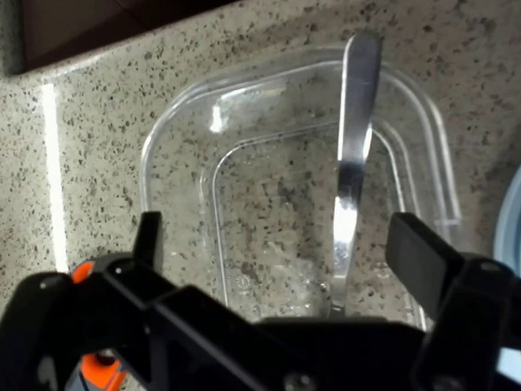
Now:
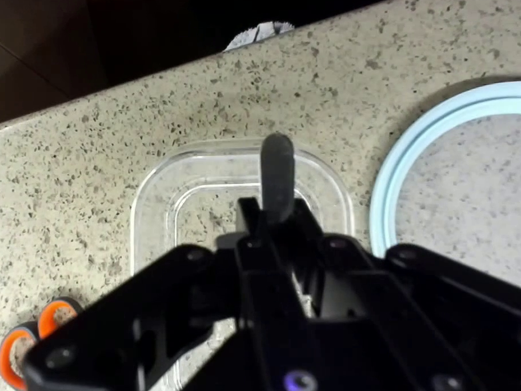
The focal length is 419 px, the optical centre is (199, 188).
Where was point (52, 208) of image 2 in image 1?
[102, 157]
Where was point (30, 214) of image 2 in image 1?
[80, 161]
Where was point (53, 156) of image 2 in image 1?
[110, 97]
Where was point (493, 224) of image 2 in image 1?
out of view
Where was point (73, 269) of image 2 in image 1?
[115, 229]
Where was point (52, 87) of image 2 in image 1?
hidden
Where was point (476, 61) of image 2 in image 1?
out of view
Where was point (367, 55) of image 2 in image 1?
out of view
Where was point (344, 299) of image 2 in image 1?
on the gripper
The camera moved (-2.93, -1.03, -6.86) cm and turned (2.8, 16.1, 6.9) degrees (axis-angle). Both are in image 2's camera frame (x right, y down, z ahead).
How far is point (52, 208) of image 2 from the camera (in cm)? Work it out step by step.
Same point in image 1: (102, 157)
Lens distortion: small
Without the rotation = (102, 157) rotated by (-2.8, -16.1, -6.9) degrees = (-36, 196)
Parallax in x = -36 - 52 = -88 px
Pixels from centre = -36 - 199 = -235 px
Depth = (focal length × move right - pixels from centre × move ahead) / parallax = (419 × (-2.93) - (-235) × (-6.86)) / (-88) = (-1227.67 - 1612.1) / (-88) = -2839.77 / (-88) = 32.3 cm
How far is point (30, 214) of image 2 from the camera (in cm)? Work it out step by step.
Same point in image 1: (80, 161)
Lens distortion: small
Without the rotation = (80, 161) rotated by (-2.8, -16.1, -6.9) degrees = (-63, 204)
Parallax in x = -63 - 30 = -93 px
Pixels from centre = -63 - 199 = -262 px
Depth = (focal length × move right - pixels from centre × move ahead) / parallax = (419 × (-2.93) - (-262) × (-6.86)) / (-93) = (-1227.67 - 1797.32) / (-93) = -3024.99 / (-93) = 32.5 cm
